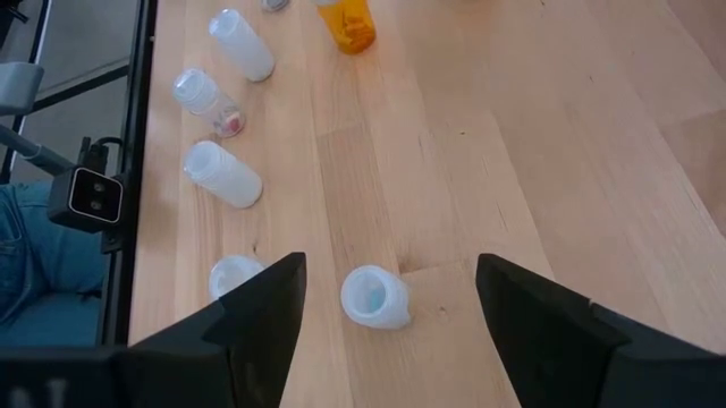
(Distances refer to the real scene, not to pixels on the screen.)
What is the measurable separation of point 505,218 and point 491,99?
96mm

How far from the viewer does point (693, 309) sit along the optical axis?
20.3 centimetres

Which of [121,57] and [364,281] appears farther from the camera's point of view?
[121,57]

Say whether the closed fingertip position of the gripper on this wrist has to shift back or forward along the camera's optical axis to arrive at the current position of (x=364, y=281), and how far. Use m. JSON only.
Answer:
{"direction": "forward", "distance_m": 0.091}

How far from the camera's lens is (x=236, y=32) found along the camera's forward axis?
0.31m

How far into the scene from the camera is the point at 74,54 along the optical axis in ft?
6.74

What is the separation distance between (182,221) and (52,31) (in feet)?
9.09

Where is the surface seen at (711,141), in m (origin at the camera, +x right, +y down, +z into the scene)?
(0.220, -0.040, 0.229)

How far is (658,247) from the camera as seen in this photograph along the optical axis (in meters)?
0.22

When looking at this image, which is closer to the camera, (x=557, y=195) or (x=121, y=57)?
(x=557, y=195)

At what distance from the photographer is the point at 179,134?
371mm

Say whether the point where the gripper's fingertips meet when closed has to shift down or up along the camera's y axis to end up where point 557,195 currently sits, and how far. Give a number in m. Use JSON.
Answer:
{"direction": "up", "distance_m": 0.024}

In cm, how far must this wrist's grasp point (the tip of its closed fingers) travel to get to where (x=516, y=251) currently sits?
16.0

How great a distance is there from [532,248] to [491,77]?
139mm

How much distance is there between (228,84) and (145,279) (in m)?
0.20

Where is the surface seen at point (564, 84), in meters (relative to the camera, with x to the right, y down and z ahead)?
(0.150, -0.089, 0.270)

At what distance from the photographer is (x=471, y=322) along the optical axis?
233 mm

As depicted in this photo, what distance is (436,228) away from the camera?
0.855 feet

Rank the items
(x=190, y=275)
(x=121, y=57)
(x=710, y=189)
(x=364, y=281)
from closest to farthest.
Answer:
(x=364, y=281) → (x=710, y=189) → (x=190, y=275) → (x=121, y=57)

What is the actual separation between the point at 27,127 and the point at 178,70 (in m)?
2.21

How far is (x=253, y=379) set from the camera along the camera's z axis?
65 millimetres

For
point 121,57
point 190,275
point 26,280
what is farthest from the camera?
point 121,57

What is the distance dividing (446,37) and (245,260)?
24.5cm

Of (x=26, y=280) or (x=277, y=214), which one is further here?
(x=26, y=280)

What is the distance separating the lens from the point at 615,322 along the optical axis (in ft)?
0.22

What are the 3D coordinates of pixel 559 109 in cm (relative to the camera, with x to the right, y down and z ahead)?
(14.3, -6.9, 26.4)

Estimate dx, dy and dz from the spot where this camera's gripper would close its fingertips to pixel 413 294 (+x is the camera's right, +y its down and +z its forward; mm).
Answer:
(24, 42, 140)
